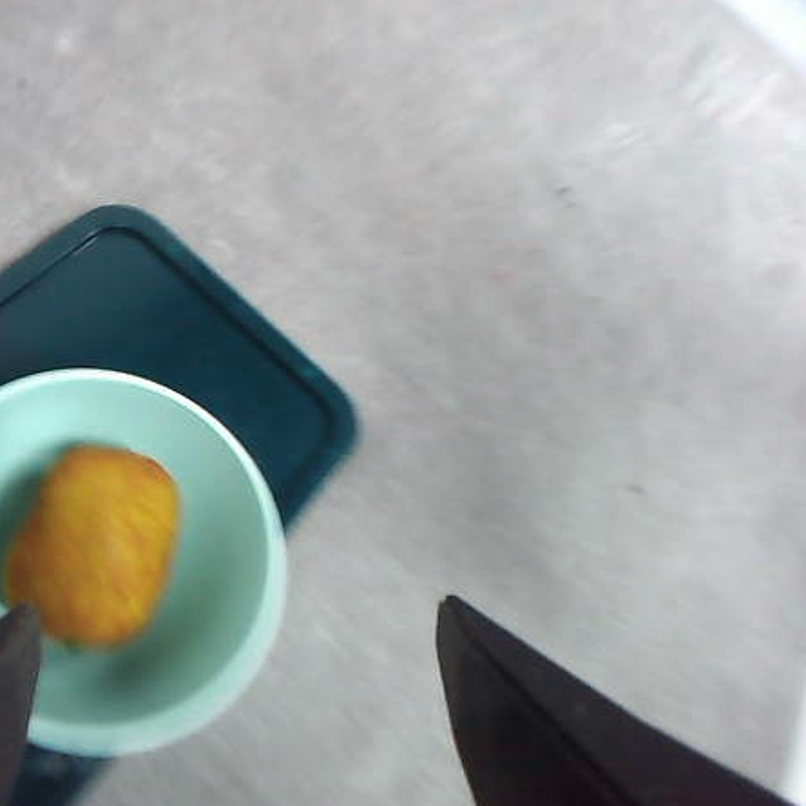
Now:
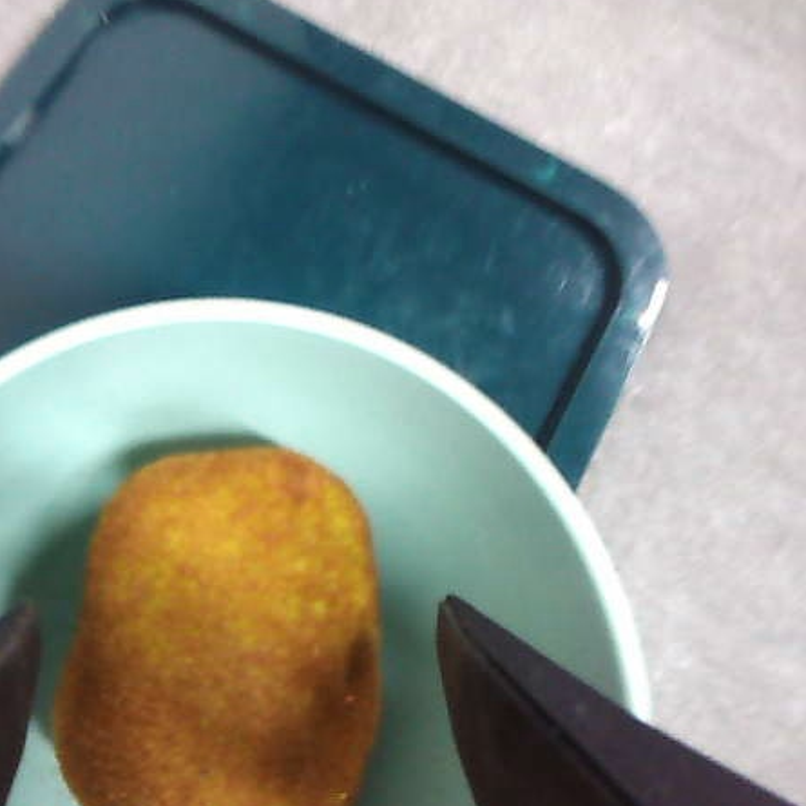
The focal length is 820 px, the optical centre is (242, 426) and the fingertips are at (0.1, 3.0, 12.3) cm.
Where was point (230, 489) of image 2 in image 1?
[121, 464]
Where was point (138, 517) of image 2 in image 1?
[75, 464]
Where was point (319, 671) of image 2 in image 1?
[147, 551]
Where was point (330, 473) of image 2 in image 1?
[167, 474]
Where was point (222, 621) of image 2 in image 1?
[108, 517]
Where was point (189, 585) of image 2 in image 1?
[94, 498]
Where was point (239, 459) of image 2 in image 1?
[125, 454]
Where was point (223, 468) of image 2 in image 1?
[118, 455]
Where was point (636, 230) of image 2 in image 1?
[350, 413]
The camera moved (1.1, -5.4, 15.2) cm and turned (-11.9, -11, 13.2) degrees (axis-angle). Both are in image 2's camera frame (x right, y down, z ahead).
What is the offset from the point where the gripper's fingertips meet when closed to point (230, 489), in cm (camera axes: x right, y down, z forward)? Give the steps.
Same point in image 1: (121, 464)
Lens distortion: small
Without the rotation = (121, 464) rotated by (11.9, 11, -13.2) degrees = (270, 303)
Disparity in y = 303 - 489 = -186 px
Pixels from centre = 303 - 426 = -123 px
Depth = (focal length * move down - pixels from centre * move ahead) / disparity = (820 * (-5.4) - (-123) * 15.2) / (-186) = (-4428 - (-1869.6)) / (-186) = -2558.4 / (-186) = 13.8 cm
Right of the camera = (x - centre x) * depth / focal length = (230 - 242) * 13.8 / 820 = -0.2 cm
Down from the camera = (y - centre y) * depth / focal length = (489 - 426) * 13.8 / 820 = 1.1 cm
From the fingertips = (right, down, depth) - fingertips = (-0.2, 1.1, 13.8) - (0.1, 3.0, 12.3) = (-0.3, -1.9, 1.5) cm
Between the fingers? no
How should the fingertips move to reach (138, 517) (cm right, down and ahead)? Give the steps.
Same point in image 1: (75, 464)
Lens distortion: small
Without the rotation = (75, 464) rotated by (11.9, 11, -13.2) degrees = (226, 313)
Disparity in y = 313 - 517 = -204 px
Pixels from centre = 313 - 426 = -113 px
Depth = (focal length * move down - pixels from centre * move ahead) / disparity = (820 * (-5.4) - (-113) * 15.2) / (-204) = (-4428 - (-1717.6)) / (-204) = -2710.4 / (-204) = 13.3 cm
Right of the camera = (x - centre x) * depth / focal length = (138 - 242) * 13.3 / 820 = -1.7 cm
Down from the camera = (y - centre y) * depth / focal length = (517 - 426) * 13.3 / 820 = 1.5 cm
From the fingertips = (right, down, depth) - fingertips = (-1.7, 1.5, 13.3) - (0.1, 3.0, 12.3) = (-1.8, -1.5, 1.0) cm
Between the fingers? maybe
